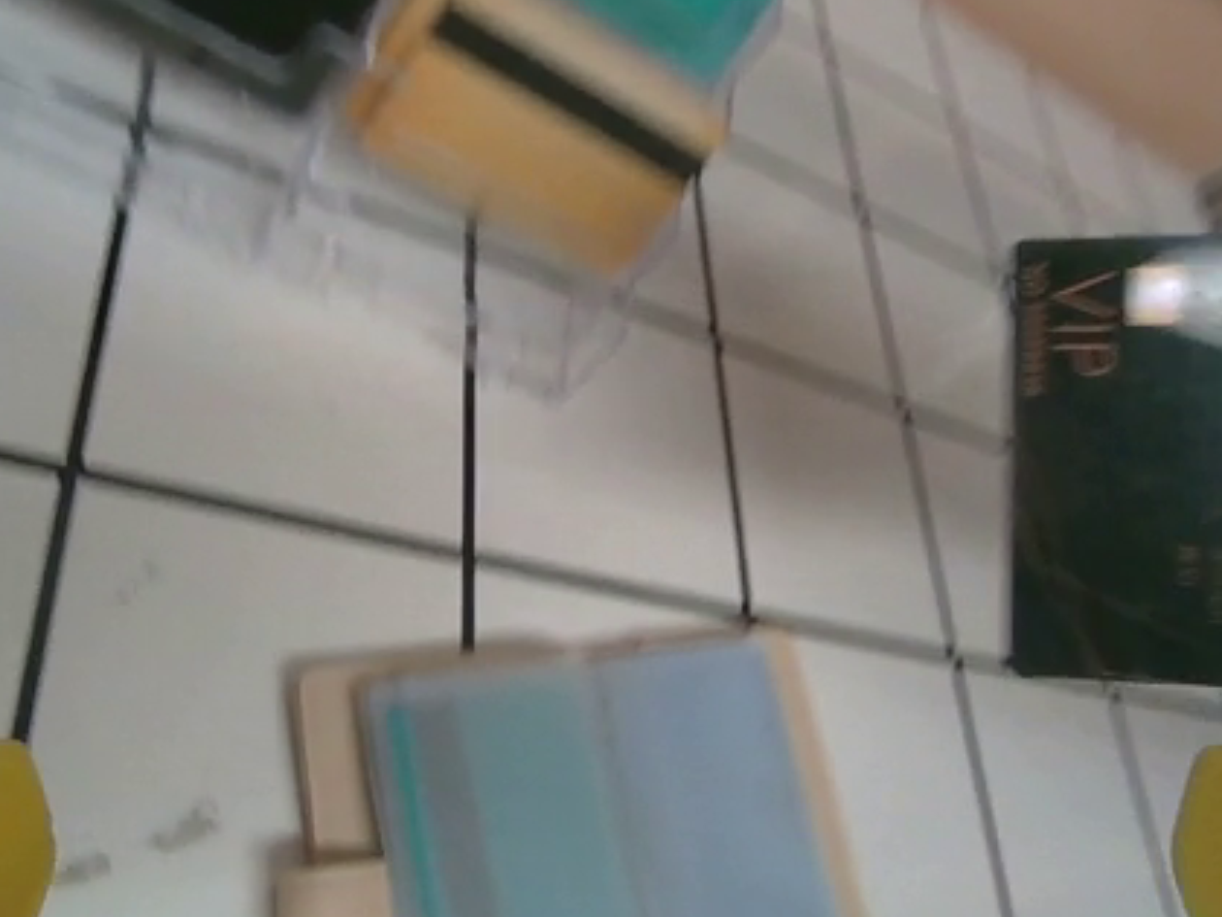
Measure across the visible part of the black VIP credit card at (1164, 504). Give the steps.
Physical size: about 8.2 cm
Opposite edges: (1163, 679), (1167, 239)
Size in the image = sqrt((1167 - 1163)^2 + (679 - 239)^2) = 440 px
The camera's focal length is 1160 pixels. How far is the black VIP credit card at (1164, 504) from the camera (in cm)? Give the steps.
Distance = focal length * physical size / size in the image = 1160 * 8.2 / 440 = 21.6 cm
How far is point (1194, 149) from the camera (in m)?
0.809
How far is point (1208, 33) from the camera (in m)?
0.722
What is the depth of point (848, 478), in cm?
41.4
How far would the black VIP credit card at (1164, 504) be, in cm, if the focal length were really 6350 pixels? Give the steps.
Distance = focal length * physical size / size in the image = 6350 * 8.2 / 440 = 118.3 cm
